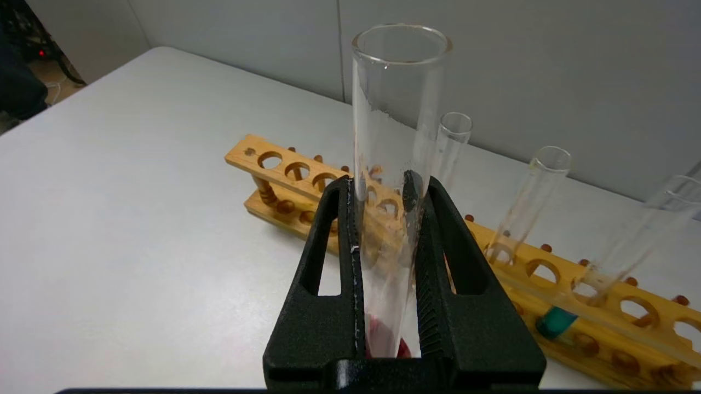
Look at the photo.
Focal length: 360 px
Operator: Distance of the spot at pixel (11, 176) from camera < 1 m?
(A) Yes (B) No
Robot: A
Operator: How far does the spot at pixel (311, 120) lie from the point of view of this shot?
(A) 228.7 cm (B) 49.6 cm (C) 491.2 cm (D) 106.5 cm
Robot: B
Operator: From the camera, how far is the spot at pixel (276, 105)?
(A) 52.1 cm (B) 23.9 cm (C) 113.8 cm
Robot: A
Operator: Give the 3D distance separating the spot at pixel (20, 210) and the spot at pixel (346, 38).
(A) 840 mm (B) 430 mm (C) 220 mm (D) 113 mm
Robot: B
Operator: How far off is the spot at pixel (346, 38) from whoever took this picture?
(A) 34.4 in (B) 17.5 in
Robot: B
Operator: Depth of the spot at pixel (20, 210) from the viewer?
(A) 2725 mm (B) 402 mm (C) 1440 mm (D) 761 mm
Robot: B
